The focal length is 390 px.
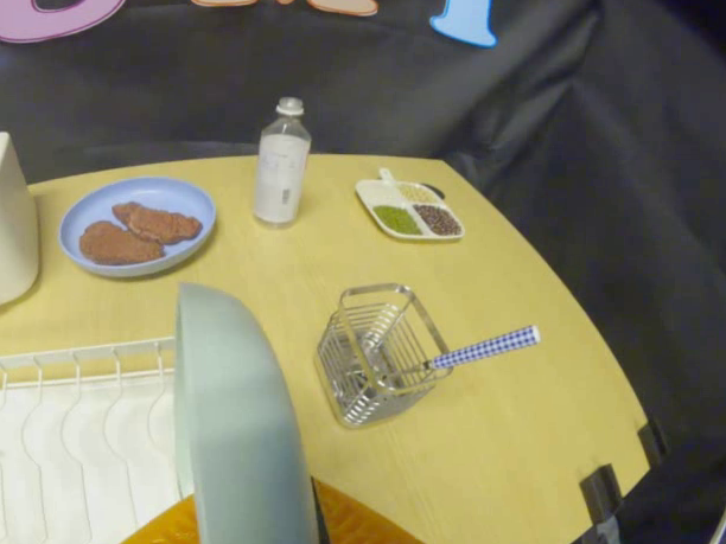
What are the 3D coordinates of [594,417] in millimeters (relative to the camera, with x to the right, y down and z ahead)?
(346, 207, 445)

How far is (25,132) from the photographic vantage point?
484 millimetres

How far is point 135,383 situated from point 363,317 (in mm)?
218

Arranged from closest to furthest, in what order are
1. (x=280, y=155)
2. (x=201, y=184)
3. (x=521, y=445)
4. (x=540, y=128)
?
(x=521, y=445) < (x=280, y=155) < (x=201, y=184) < (x=540, y=128)

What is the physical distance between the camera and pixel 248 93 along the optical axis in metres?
0.674

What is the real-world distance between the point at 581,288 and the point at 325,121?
83.9 centimetres

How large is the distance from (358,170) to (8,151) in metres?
0.588

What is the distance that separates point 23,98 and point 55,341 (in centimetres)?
55.8

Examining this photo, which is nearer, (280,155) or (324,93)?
(280,155)

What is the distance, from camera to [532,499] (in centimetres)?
32.5

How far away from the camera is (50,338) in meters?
0.297

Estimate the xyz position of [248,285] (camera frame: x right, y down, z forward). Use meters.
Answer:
(-0.131, 0.016, 0.434)

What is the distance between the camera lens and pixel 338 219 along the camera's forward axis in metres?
0.582

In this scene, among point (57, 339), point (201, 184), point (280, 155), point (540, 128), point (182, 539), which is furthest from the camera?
point (540, 128)

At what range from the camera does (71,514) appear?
0.177m

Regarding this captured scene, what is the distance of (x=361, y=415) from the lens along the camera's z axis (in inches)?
12.38

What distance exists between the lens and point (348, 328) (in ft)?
0.991

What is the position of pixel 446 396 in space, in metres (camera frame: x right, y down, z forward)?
(0.096, 0.149, 0.397)

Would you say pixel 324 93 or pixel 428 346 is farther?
pixel 324 93

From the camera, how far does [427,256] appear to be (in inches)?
22.60

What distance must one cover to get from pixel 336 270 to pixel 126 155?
0.552 m

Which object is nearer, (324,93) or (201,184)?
(201,184)

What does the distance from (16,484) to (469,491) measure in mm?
424
